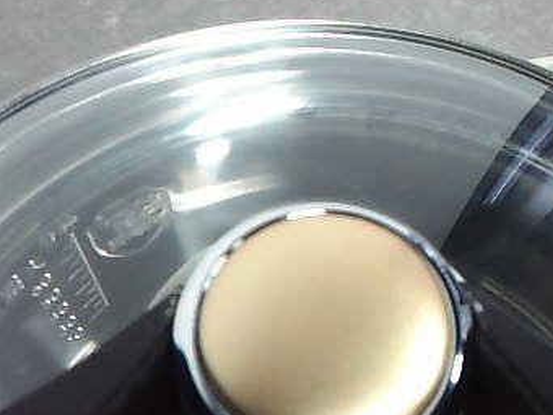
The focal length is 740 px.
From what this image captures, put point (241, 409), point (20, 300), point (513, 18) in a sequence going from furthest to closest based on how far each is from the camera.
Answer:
point (513, 18)
point (20, 300)
point (241, 409)

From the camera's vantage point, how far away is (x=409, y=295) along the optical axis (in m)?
0.10

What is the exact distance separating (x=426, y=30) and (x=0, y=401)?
0.32 metres

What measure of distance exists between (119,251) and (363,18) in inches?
10.93

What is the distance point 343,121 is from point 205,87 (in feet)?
0.12

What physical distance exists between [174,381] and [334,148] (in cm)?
9.1

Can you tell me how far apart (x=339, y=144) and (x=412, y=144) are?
1.9 cm

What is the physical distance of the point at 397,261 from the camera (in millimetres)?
107

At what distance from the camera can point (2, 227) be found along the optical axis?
0.565ft

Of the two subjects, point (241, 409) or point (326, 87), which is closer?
point (241, 409)

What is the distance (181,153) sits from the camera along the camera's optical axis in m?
0.19

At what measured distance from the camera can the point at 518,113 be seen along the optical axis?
0.18 meters

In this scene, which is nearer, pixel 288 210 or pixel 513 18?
pixel 288 210

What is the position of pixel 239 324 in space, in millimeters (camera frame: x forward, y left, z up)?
(103, 5, -16)

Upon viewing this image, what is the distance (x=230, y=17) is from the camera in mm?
422

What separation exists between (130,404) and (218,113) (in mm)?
104

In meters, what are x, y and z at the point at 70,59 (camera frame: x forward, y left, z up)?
(0.409, 0.112, 0.081)

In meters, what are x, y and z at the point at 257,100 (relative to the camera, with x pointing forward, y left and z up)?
(0.188, 0.005, 0.028)

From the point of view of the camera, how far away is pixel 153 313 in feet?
0.39

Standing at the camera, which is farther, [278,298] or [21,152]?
[21,152]

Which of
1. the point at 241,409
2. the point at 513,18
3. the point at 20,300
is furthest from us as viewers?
the point at 513,18

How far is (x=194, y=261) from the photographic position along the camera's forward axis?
185 mm

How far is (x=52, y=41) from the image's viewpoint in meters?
0.42
